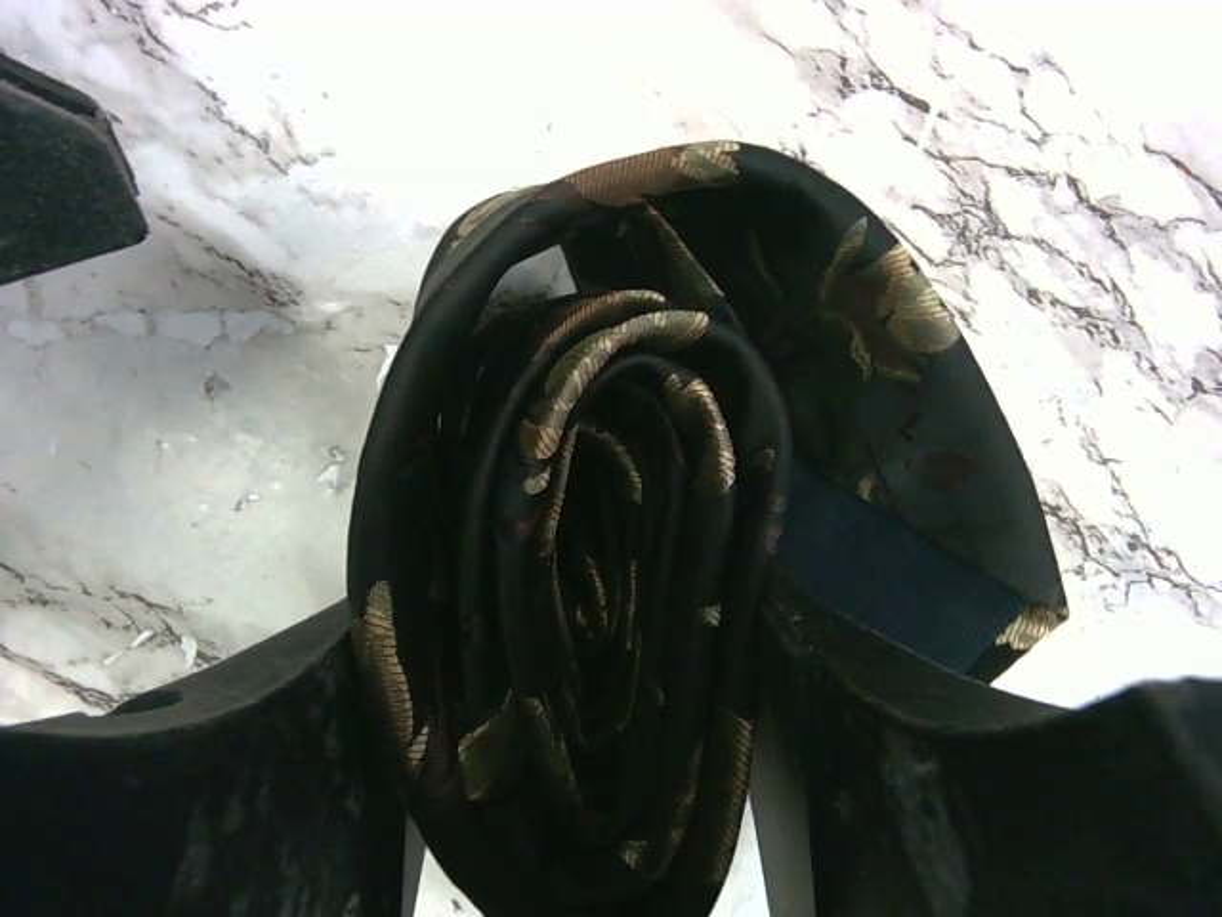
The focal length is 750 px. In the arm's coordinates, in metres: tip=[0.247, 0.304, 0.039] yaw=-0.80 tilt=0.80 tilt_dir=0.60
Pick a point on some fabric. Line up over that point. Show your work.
Fabric: at (587, 459)
Spot straight below the gripper: (587, 562)
Error right in the picture ~ -0.004 m
Error up in the picture ~ 0.022 m
Picture right, in the arm's axes = (cos(yaw), sin(yaw)) = (cos(-0.80), sin(-0.80)) = (0.697, -0.717)
Picture up, in the arm's axes = (-sin(yaw), cos(yaw)) = (0.717, 0.697)
Move = error right * picture right + error up * picture up = -0.004 * (0.697, -0.717) + 0.022 * (0.717, 0.697) = (0.013, 0.018) m
Goal = tip + move = (0.247, 0.304) + (0.013, 0.018) = (0.260, 0.322) m
Distance to move = sqrt(0.013**2 + 0.018**2) = 0.022 m
Lined up before moving (within 0.02 m)? 0.022 >= 0.02, so no
